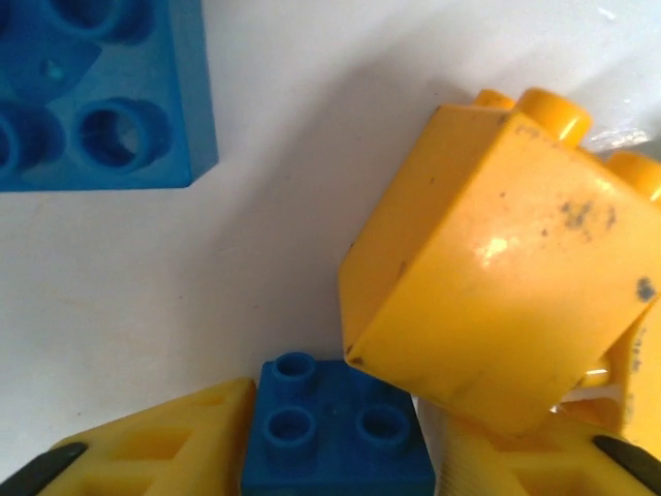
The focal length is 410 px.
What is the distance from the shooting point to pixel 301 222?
0.080 m

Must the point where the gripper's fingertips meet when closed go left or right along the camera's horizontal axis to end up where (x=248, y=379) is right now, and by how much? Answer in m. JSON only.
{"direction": "left", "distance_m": 0.020}

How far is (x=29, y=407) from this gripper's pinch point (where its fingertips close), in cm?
7.2

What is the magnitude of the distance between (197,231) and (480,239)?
54 mm

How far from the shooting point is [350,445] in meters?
0.068

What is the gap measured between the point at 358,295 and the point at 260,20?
48mm

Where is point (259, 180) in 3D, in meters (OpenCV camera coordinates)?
(-0.013, -0.013, 0.077)

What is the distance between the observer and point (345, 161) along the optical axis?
7.6cm

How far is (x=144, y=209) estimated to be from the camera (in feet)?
0.256

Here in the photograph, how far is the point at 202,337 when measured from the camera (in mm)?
89

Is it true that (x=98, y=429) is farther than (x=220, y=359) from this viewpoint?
No

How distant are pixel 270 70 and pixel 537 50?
0.047 m

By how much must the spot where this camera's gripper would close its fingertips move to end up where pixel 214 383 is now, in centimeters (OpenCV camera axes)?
(-2.9, -0.3, 0.0)

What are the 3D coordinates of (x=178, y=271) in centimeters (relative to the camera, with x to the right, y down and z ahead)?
(-3.1, 0.5, 8.3)

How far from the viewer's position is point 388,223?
0.219 ft

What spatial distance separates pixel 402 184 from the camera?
0.231ft

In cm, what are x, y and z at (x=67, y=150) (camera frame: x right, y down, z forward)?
(-3.6, -1.3, 5.5)

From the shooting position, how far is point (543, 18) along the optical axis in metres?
0.069

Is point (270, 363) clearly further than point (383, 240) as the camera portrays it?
Yes

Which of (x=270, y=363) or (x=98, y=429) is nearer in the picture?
(x=98, y=429)

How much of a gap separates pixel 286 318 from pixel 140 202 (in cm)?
3.8

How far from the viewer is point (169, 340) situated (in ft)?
0.292
